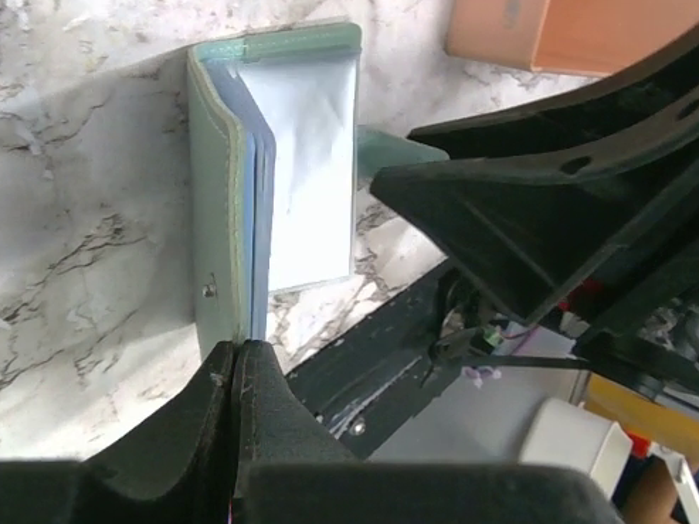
Operator: I need to know which is nearer the camera, the surface at [555, 288] or the surface at [528, 374].
Robot: the surface at [555, 288]
Operator: Kindly provide the distance between the surface at [528, 374] and the surface at [689, 70]. Roughly is fine.
Robot: 505 millimeters
Operator: Would you say the surface at [258, 166] is behind the surface at [176, 451], depth-wise, from the camera's view?
Robot: yes
Operator: What distance separates the surface at [668, 71] from the surface at [555, 288]? Roughly is fine.
Robot: 78 millimeters
Operator: How far into the scene is the surface at [668, 71], counting from the camera? Roughly is fine.
Robot: 212 millimeters
Operator: What's the depth to the surface at [689, 70]? Roughly is fine.
Robot: 209 millimeters
Operator: What's the z-distance of the surface at [617, 95] from the camera? Roughly is fine.
Robot: 221 millimeters
